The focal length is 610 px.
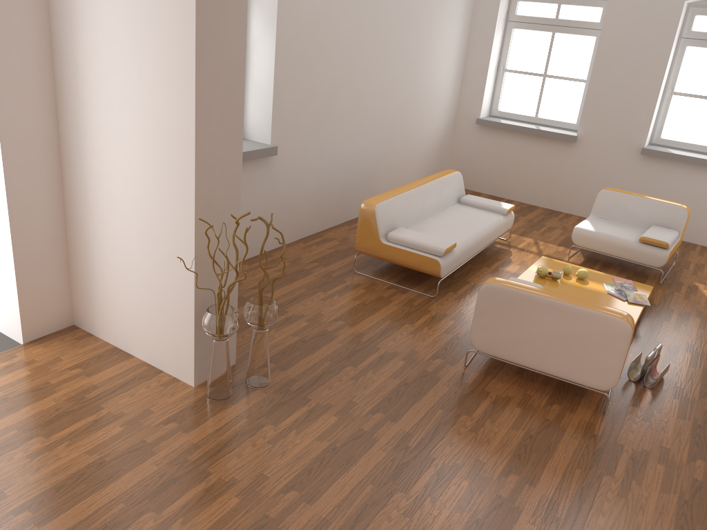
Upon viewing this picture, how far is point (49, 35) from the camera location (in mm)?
3403

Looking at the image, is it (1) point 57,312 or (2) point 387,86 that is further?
(2) point 387,86

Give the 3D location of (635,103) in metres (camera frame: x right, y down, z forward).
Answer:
(3.34, -1.92, 7.26)

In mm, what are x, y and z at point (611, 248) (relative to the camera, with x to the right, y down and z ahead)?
(2544, -160, 6039)

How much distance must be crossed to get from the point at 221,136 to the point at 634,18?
591cm

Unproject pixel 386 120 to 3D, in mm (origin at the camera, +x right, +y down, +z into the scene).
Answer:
(377, -1628, 6890)

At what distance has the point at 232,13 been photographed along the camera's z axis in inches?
118

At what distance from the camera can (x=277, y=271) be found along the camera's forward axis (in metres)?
5.27

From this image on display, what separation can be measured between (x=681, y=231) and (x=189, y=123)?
205 inches

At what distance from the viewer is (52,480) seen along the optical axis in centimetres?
278

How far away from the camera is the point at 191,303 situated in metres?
3.37

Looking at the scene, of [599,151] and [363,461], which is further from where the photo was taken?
[599,151]

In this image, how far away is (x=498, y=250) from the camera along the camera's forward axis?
637 cm

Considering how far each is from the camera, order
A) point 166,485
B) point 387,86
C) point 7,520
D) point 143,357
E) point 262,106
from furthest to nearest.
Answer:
point 387,86
point 262,106
point 143,357
point 166,485
point 7,520

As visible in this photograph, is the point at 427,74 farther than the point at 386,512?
Yes

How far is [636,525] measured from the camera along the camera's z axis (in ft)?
9.46

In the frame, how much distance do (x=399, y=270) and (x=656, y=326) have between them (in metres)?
2.18

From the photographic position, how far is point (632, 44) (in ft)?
23.3

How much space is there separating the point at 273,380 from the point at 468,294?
2157mm

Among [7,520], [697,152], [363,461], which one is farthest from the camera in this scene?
[697,152]

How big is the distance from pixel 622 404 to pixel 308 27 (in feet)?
12.7

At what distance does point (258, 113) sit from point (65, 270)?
7.09 ft

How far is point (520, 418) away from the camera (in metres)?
3.60
